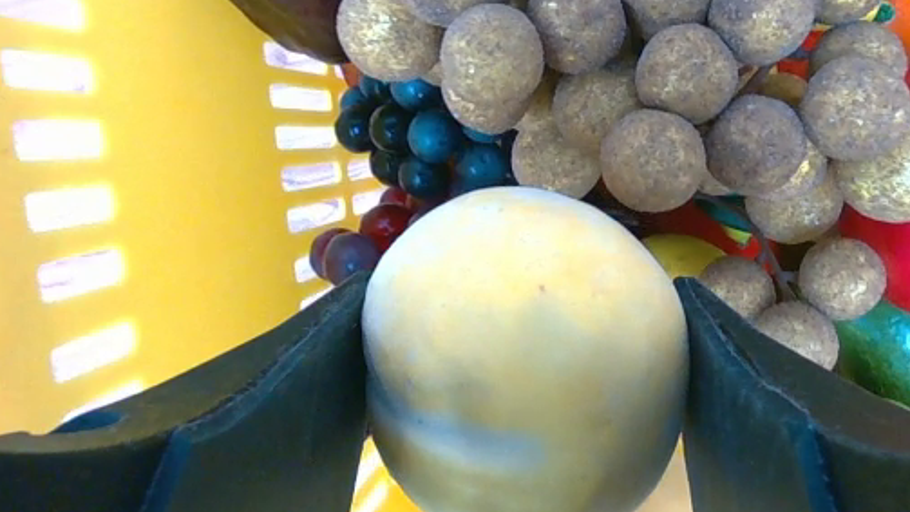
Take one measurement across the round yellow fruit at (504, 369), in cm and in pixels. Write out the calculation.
Actual size: about 5.4 cm
Edges: (369, 369), (686, 369)
Apparent size = 686 - 369 = 317 px
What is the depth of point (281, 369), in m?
0.09
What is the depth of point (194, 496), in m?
0.07
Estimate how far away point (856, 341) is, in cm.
24.2
